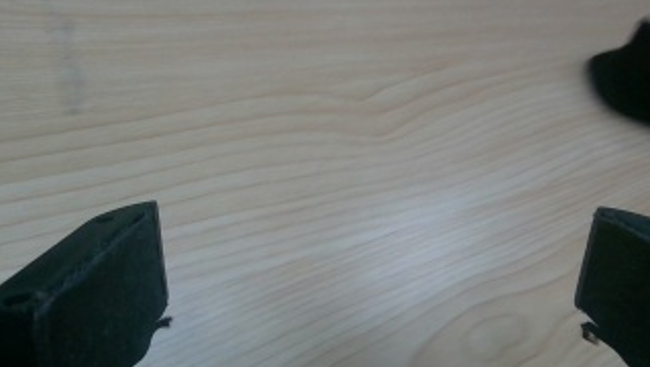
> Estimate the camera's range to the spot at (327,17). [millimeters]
roughly 263 mm
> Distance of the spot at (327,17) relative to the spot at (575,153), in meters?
roughly 0.153 m
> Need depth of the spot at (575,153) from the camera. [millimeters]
roughly 207 mm
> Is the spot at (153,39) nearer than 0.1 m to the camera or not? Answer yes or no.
no
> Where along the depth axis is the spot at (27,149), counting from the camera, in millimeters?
roughly 163 mm
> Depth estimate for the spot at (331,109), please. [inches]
roughly 8.0 in
